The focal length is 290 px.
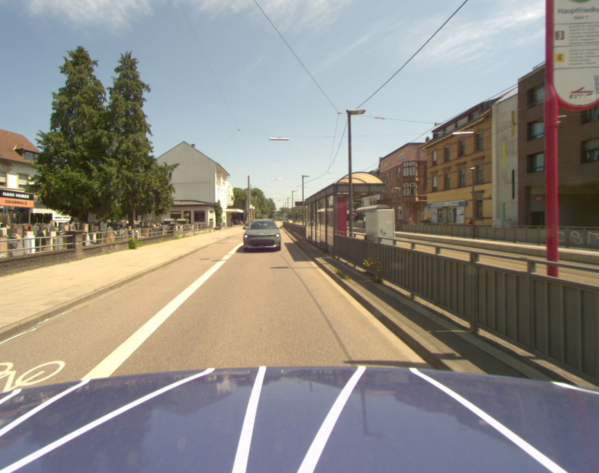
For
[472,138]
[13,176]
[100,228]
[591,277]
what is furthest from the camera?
[472,138]

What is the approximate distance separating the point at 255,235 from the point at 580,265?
480 inches

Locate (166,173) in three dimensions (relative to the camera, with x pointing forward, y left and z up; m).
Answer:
(23.41, 11.46, 5.35)

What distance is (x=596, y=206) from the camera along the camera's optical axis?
30.2 metres

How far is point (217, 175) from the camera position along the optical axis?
4422 cm

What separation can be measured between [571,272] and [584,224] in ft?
85.0

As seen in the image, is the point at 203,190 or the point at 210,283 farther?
the point at 203,190

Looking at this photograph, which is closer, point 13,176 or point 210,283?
point 210,283

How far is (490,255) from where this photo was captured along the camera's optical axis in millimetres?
15162

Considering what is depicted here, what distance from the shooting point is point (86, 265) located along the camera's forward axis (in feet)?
30.5

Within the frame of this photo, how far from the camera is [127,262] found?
10.1 metres

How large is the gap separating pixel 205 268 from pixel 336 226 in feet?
15.8

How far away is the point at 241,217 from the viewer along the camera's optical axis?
7263 centimetres

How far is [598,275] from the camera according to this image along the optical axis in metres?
10.1

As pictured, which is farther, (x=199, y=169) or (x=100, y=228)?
(x=199, y=169)

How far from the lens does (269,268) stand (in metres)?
10.1

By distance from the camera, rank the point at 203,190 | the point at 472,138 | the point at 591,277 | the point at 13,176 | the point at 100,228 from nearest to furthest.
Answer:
1. the point at 591,277
2. the point at 100,228
3. the point at 13,176
4. the point at 472,138
5. the point at 203,190

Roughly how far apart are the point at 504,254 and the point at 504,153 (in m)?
22.0

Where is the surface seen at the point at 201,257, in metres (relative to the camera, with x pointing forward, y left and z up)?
(12.84, 4.49, -0.95)

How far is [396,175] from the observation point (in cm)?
5733

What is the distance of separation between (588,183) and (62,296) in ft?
118

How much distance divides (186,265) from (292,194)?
23854mm

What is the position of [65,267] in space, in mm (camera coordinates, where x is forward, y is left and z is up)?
(8811, 7754, -1027)
